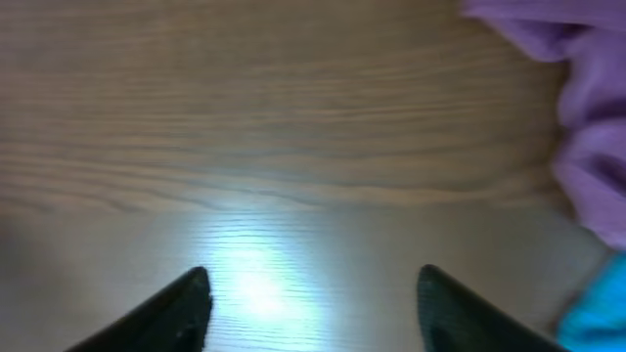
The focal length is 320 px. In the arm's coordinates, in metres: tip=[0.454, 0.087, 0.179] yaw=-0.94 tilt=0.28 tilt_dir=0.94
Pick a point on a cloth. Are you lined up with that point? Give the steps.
Cloth: at (561, 29)
Spot straight below the gripper: (329, 180)
Offset right in the picture ≈ 0.163 m
Offset up in the picture ≈ 0.116 m
Picture right, in the arm's axes = (cos(yaw), sin(yaw)) = (cos(-0.94), sin(-0.94)) = (0.590, -0.808)
Picture up, in the arm's axes = (-sin(yaw), cos(yaw)) = (0.808, 0.590)
Move = offset right × picture right + offset up × picture up = 0.163 × (0.590, -0.808) + 0.116 × (0.808, 0.590) = (0.190, -0.063) m
Goal = tip + move = (0.454, 0.087) + (0.190, -0.063) = (0.644, 0.024) m
Length of the move = √(0.190² + (-0.063)²) = 0.200 m
Lined up (within 0.02 m)? 0.200 ≥ 0.02, so no
